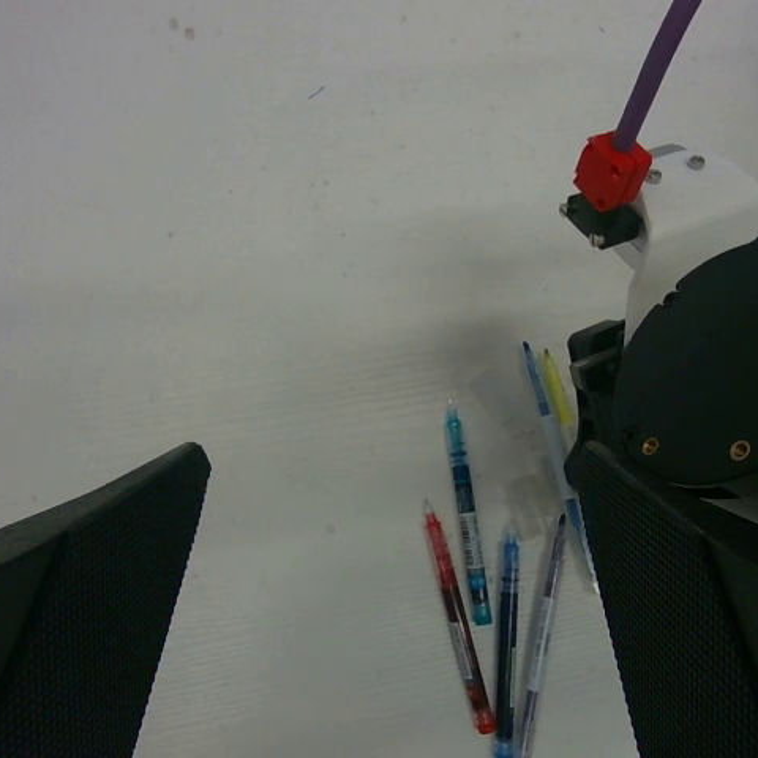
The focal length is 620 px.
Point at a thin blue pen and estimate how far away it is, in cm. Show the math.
Position in the image: (452, 425)
Opposite edges: (449, 401), (484, 624)
Apparent span = √((484 − 449)² + (624 − 401)²) = 226 px
True span ≈ 12.2 cm
Distance = focal length × true span / apparent span = 620 × 12.2 / 226 = 33.5 cm
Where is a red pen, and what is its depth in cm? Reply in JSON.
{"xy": [463, 646], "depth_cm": 32.4}
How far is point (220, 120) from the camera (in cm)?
36.7
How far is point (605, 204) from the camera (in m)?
0.210
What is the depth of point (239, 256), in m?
0.354
